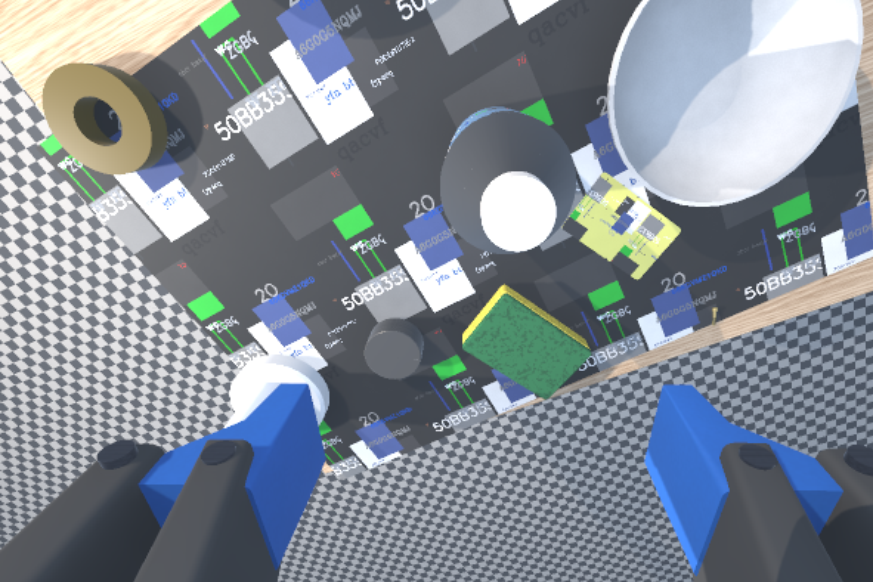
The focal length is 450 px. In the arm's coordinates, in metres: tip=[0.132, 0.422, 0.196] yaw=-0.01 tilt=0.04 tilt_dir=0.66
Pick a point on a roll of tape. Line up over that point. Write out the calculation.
Roll of tape: pixel (81, 127)
Where the gripper would land: (475, 228)
Offset right in the image ≈ -0.280 m
Offset up in the image ≈ 0.040 m
Image right, in the arm's axes = (cos(yaw), sin(yaw)) = (cos(-0.01), sin(-0.01)) = (1.000, -0.010)
Image up, in the arm's axes = (-sin(yaw), cos(yaw)) = (0.010, 1.000)
Move = offset right × image right + offset up × image up = -0.280 × (1.000, -0.010) + 0.040 × (0.010, 1.000) = (-0.280, 0.043) m
Target = tip + move = (0.132, 0.422) + (-0.280, 0.043) = (-0.148, 0.465) m
Distance to move = √((-0.280)² + 0.043²) = 0.283 m
Lined up already (within 0.02 m)? 0.283 ≥ 0.02, so no
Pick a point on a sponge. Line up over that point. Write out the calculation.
Sponge: pixel (525, 343)
Where the gripper would land: (475, 228)
Offset right in the image ≈ 0.043 m
Offset up in the image ≈ -0.137 m
Image right, in the arm's axes = (cos(yaw), sin(yaw)) = (cos(-0.01), sin(-0.01)) = (1.000, -0.010)
Image up, in the arm's axes = (-sin(yaw), cos(yaw)) = (0.010, 1.000)
Move = offset right × image right + offset up × image up = 0.043 × (1.000, -0.010) + (-0.137) × (0.010, 1.000) = (0.042, -0.137) m
Target = tip + move = (0.132, 0.422) + (0.042, -0.137) = (0.174, 0.285) m
Distance to move = √(0.042² + (-0.137)²) = 0.143 m
Lined up already (within 0.02 m)? 0.143 ≥ 0.02, so no
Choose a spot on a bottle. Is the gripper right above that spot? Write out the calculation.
Bottle: pixel (513, 194)
Where the gripper would land: (475, 228)
Offset right in the image ≈ 0.014 m
Offset up in the image ≈ 0.023 m
Image right, in the arm's axes = (cos(yaw), sin(yaw)) = (cos(-0.01), sin(-0.01)) = (1.000, -0.010)
Image up, in the arm's axes = (-sin(yaw), cos(yaw)) = (0.010, 1.000)
Move = offset right × image right + offset up × image up = 0.014 × (1.000, -0.010) + 0.023 × (0.010, 1.000) = (0.014, 0.023) m
Target = tip + move = (0.132, 0.422) + (0.014, 0.023) = (0.146, 0.445) m
Distance to move = √(0.014² + 0.023²) = 0.027 m
Lined up (within 0.02 m)? 0.027 ≥ 0.02, so no
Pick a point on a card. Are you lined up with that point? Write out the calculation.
Card: pixel (621, 226)
Where the gripper would land: (475, 228)
Offset right in the image ≈ 0.121 m
Offset up in the image ≈ -0.041 m
Image right, in the arm's axes = (cos(yaw), sin(yaw)) = (cos(-0.01), sin(-0.01)) = (1.000, -0.010)
Image up, in the arm's axes = (-sin(yaw), cos(yaw)) = (0.010, 1.000)
Move = offset right × image right + offset up × image up = 0.121 × (1.000, -0.010) + (-0.041) × (0.010, 1.000) = (0.121, -0.042) m
Target = tip + move = (0.132, 0.422) + (0.121, -0.042) = (0.253, 0.380) m
Distance to move = √(0.121² + (-0.042)²) = 0.128 m
Lined up (within 0.02 m)? 0.128 ≥ 0.02, so no
